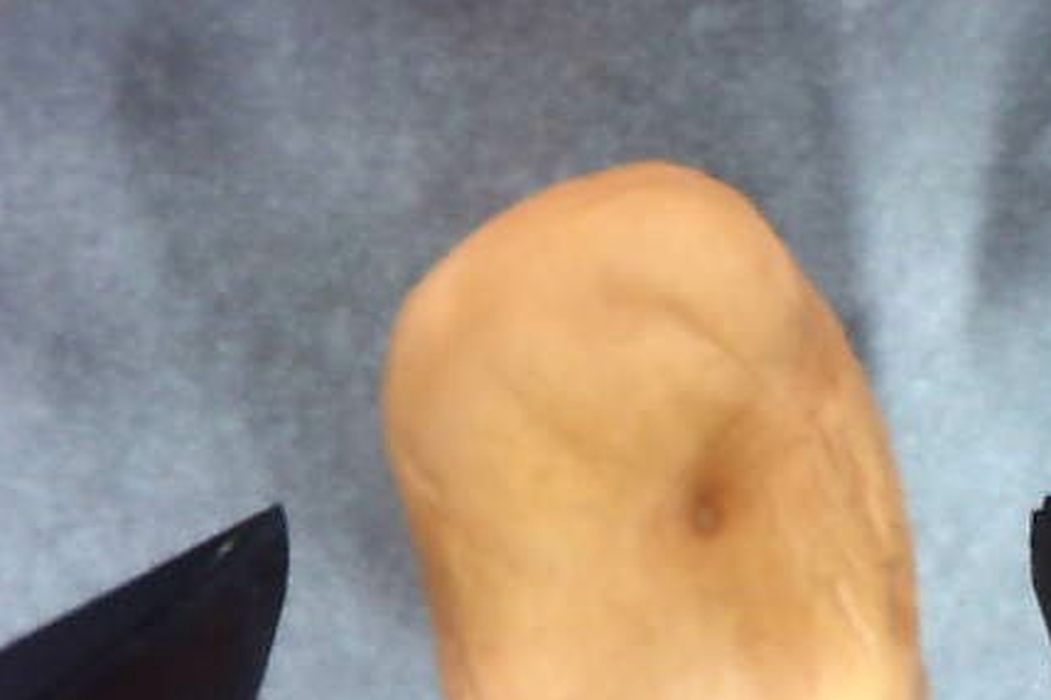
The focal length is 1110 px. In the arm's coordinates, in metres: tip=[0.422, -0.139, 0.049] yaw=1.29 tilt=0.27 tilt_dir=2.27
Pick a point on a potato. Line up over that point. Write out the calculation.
Potato: pixel (664, 519)
Where the gripper would land: (664, 540)
Offset right in the image ≈ -0.003 m
Offset up in the image ≈ 0.010 m
Image right, in the arm's axes = (cos(yaw), sin(yaw)) = (cos(1.29), sin(1.29)) = (0.277, 0.961)
Image up, in the arm's axes = (-sin(yaw), cos(yaw)) = (-0.961, 0.277)
Move = offset right · image right + offset up · image up = -0.003 · (0.277, 0.961) + 0.010 · (-0.961, 0.277) = (-0.010, 0.000) m
New position = tip + move = (0.422, -0.139) + (-0.010, 0.000) = (0.412, -0.139) m
Length of the move = √((-0.010)² + 0.000²) = 0.010 m
Lined up already (within 0.02 m)? 0.010 < 0.02, so yes
